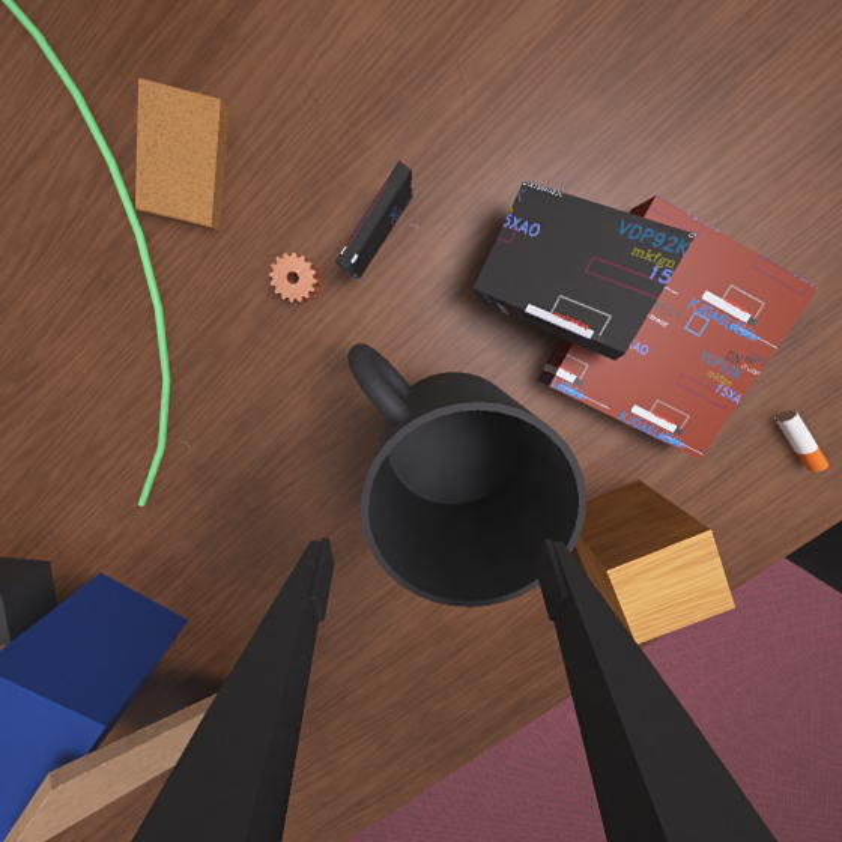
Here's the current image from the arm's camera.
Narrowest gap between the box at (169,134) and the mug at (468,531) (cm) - 10.4 centimeters
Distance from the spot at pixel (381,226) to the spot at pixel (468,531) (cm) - 16.6 centimeters
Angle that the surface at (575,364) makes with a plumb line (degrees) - 90°
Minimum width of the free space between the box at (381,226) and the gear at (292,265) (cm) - 1.6 centimeters
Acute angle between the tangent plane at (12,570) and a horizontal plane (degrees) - 90°
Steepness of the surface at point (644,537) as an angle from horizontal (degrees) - 90°
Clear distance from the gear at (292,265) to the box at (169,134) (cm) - 3.6 centimeters
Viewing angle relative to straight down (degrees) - 15°
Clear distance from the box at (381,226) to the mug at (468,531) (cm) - 3.4 centimeters
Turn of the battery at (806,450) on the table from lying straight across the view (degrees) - 49°
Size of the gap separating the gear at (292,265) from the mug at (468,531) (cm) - 4.6 centimeters
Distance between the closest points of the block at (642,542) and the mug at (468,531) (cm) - 4.5 centimeters
